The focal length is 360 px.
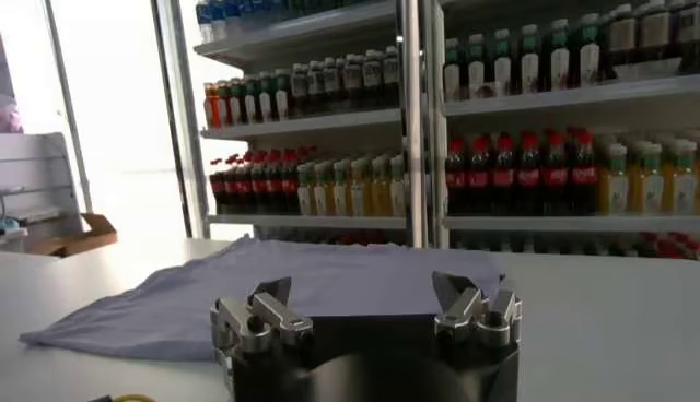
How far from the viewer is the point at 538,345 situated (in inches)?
14.28

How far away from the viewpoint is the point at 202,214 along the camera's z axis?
2384 mm

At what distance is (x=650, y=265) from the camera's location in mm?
513

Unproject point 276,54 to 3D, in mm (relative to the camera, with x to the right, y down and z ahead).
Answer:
(-344, -668, 1596)

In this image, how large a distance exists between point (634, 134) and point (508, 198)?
1.530 feet

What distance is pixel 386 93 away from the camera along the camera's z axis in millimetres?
1229

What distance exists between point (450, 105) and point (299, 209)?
670 millimetres

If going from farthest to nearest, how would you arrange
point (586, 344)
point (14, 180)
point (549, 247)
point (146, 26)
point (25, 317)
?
1. point (14, 180)
2. point (146, 26)
3. point (549, 247)
4. point (25, 317)
5. point (586, 344)

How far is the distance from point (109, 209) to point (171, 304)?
278.4 cm

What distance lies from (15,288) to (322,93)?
986 millimetres

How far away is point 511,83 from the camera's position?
3.537ft

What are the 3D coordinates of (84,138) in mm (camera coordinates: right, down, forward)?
(-2041, -509, 2724)

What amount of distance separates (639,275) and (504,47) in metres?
0.802

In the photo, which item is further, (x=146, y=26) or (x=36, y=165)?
(x=36, y=165)

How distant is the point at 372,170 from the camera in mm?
1274

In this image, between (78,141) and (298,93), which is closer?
(298,93)

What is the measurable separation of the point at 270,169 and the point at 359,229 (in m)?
0.419

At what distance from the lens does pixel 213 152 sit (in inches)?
89.41

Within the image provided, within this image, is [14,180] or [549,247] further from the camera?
[14,180]

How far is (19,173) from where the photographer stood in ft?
8.775

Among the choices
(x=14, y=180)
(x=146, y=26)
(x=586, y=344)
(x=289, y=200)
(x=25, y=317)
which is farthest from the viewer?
(x=14, y=180)

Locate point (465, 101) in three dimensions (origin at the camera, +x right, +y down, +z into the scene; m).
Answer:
(0.336, -0.315, 1.092)

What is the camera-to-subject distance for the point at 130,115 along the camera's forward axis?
8.201 feet
